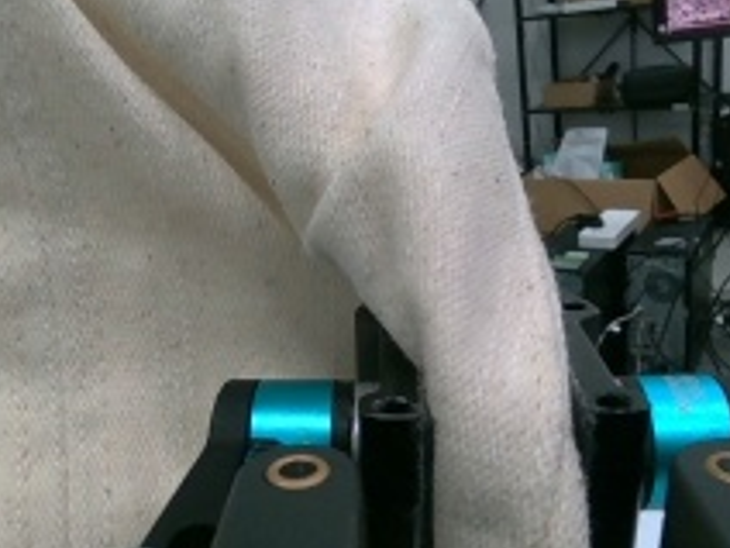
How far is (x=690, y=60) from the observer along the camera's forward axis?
9.918 feet

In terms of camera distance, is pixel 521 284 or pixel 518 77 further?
pixel 518 77

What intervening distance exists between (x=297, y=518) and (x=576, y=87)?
10.732 feet

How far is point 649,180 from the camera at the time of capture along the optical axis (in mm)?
2508

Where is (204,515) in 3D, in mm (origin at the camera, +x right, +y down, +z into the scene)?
(-16, 24, 74)

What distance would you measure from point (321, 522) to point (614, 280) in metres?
1.775

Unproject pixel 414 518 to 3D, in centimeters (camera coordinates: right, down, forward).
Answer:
(0.6, 2.7, 8.2)

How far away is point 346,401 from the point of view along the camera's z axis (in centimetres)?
8.8

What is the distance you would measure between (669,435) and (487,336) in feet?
0.078

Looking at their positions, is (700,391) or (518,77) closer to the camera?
(700,391)

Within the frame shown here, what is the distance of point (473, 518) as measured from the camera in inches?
3.13

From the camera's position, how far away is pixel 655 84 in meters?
2.934

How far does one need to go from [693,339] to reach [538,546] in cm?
188.9

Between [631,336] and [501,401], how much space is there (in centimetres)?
181.2

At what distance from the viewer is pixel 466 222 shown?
3.56 inches

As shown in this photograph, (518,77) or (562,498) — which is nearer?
(562,498)

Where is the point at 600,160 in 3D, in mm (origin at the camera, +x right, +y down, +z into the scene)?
(855, -408, 2703)

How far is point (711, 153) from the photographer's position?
8.943 ft

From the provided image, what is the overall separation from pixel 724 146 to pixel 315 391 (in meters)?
2.936

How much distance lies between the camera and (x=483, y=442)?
7.9 centimetres

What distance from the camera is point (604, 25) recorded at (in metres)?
3.256
